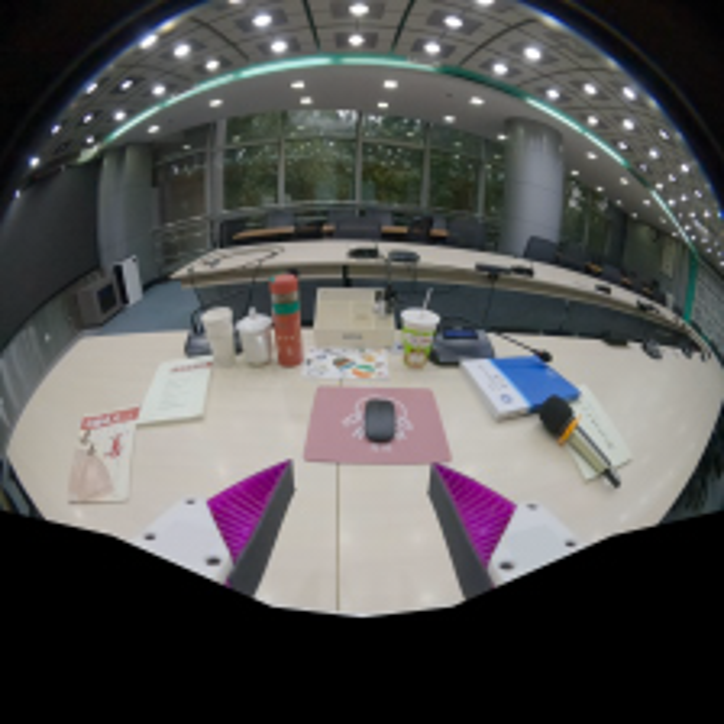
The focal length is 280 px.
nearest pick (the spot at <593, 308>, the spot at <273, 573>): spot at <273, 573>
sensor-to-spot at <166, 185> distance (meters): 3.463
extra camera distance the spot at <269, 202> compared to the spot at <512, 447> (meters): 3.789
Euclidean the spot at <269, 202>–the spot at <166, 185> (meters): 2.225
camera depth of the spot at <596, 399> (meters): 0.567
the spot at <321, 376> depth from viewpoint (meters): 0.668
